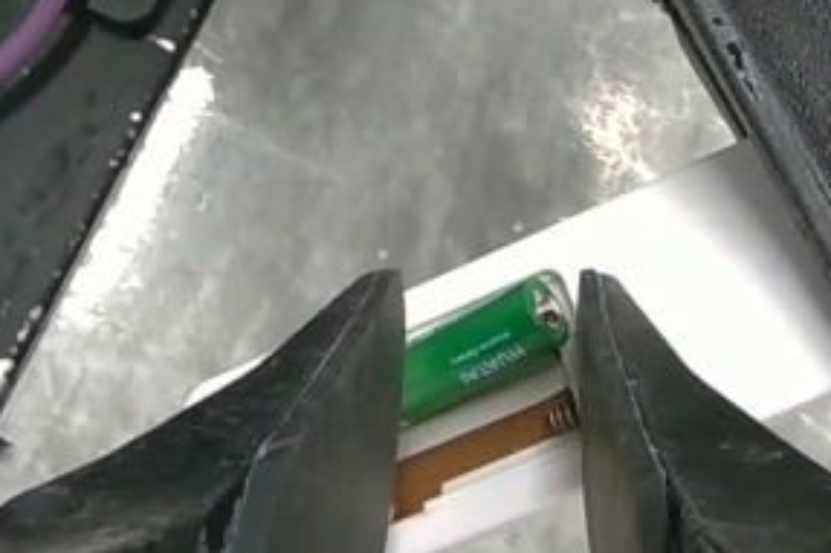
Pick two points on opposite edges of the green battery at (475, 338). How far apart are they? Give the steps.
Actual span ≈ 1.1 cm
Endpoints: (463, 312), (498, 386)
Span in pixels = √((498 - 463)² + (386 - 312)²) = 82 px
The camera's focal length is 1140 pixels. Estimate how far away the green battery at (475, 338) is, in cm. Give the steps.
Distance = focal length × actual span / span in pixels = 1140 × 1.1 / 82 = 15.3 cm
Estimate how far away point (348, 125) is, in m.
0.364
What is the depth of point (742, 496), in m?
0.079
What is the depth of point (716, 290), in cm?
15.6
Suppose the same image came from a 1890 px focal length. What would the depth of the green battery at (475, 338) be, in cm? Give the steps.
Distance = focal length × actual span / span in pixels = 1890 × 1.1 / 82 = 25.4 cm
